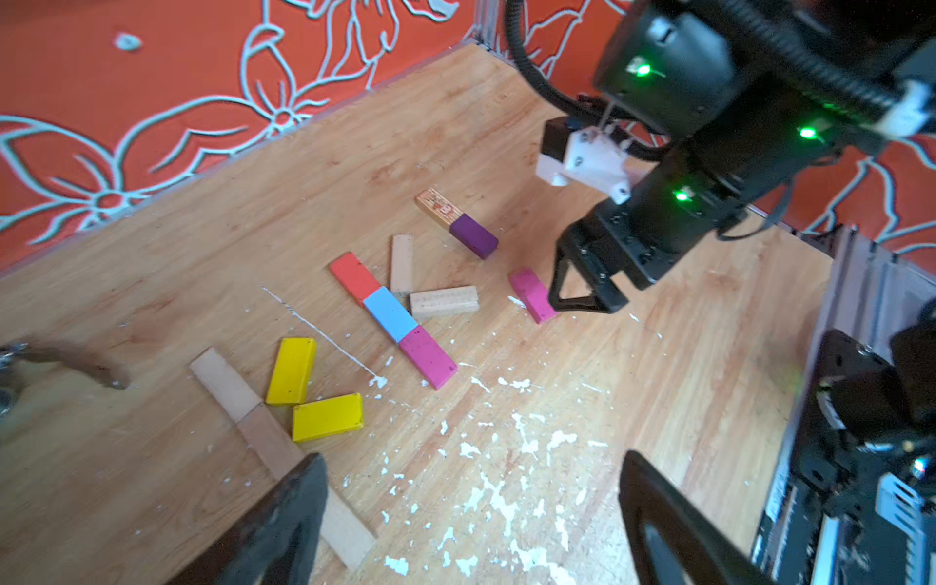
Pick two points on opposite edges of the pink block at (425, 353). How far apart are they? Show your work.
Actual size ≈ 6.0 cm
Edge pixels: (408, 334), (448, 379)
Size in pixels = √((448 - 408)² + (379 - 334)²) = 60 px
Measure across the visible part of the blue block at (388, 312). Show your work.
Actual size ≈ 5.8 cm
Edge pixels: (373, 293), (407, 334)
Size in pixels = √((407 - 373)² + (334 - 293)²) = 53 px
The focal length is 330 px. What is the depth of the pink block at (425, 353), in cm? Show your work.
Distance from the camera = focal length · actual size / size in pixels = 330 · 6.0 / 60 = 33.0 cm
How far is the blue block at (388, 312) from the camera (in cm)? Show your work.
Distance from the camera = focal length · actual size / size in pixels = 330 · 5.8 / 53 = 36.1 cm
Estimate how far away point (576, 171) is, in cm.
28.8
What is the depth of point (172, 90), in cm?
37.1
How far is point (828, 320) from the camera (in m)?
0.434
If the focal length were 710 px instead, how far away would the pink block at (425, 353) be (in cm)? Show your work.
Distance from the camera = focal length · actual size / size in pixels = 710 · 6.0 / 60 = 71.0 cm
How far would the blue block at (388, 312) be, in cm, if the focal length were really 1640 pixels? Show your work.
Distance from the camera = focal length · actual size / size in pixels = 1640 · 5.8 / 53 = 179.5 cm
